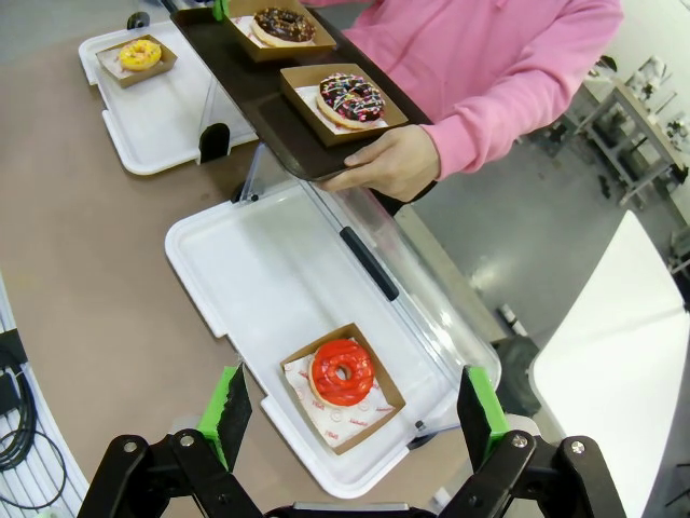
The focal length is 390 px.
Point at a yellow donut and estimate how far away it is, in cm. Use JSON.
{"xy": [140, 54], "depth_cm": 64.5}
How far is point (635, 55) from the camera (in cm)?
333.0
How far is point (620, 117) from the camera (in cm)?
415.4
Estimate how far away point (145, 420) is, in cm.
42.1
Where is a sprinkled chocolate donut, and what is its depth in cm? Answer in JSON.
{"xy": [284, 24], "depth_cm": 48.2}
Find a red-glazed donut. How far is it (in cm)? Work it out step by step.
Position in the image: (346, 356)
Opposite edges: (341, 339), (341, 406)
Size in pixels = 406 − 339 = 67 px
Real size ≈ 9.2 cm
Depth = focal length × real size ÷ size in pixels = 390 × 9.2 ÷ 67 = 53.6 cm
